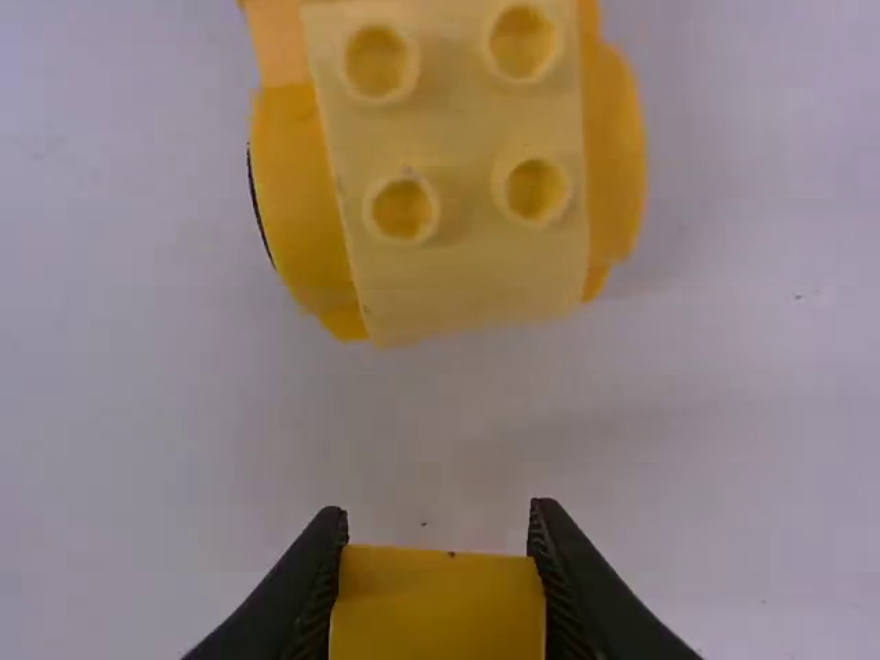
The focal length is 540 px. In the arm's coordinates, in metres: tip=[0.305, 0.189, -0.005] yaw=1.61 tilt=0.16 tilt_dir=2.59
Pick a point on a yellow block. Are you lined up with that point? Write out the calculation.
Yellow block: at (437, 608)
Spot straight below the gripper: (445, 534)
Gap right in the picture ≈ -0.002 m
Gap up in the picture ≈ -0.003 m
Picture right, in the arm's axes = (cos(yaw), sin(yaw)) = (cos(1.61), sin(1.61)) = (-0.039, 0.999)
Picture up, in the arm's axes = (-sin(yaw), cos(yaw)) = (-0.999, -0.039)
Move = gap right × picture right + gap up × picture up = -0.002 × (-0.039, 0.999) + (-0.003) × (-0.999, -0.039) = (0.003, -0.002) m
Target = tip + move = (0.305, 0.189) + (0.003, -0.002) = (0.308, 0.187) m
Length of the move = √(0.003² + (-0.002)²) = 0.004 m
Lined up (within 0.02 m)? 0.004 < 0.02, so yes
